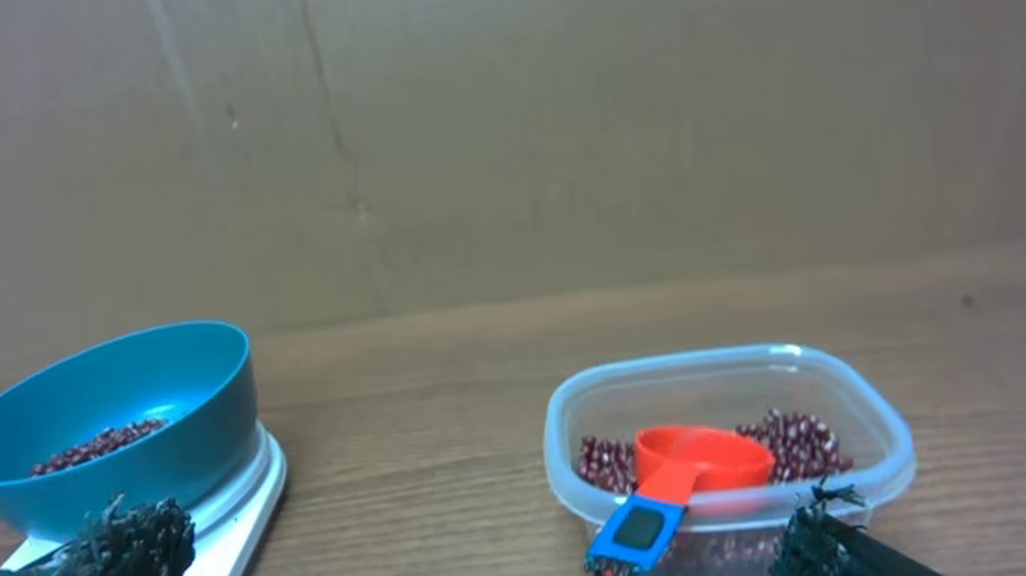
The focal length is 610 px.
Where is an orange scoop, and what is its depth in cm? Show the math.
Location: (707, 448)
Opposite edges: (637, 465), (773, 465)
Span in the image = 773 - 637 = 136 px
Real span: about 6.3 cm
Depth = focal length * real span / span in the image = 610 * 6.3 / 136 = 28.3 cm
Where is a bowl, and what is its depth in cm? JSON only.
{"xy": [168, 373], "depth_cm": 44.2}
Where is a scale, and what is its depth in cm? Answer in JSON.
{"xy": [230, 513], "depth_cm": 36.2}
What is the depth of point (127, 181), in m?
0.610
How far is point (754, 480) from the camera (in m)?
0.276
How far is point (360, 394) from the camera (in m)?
0.517
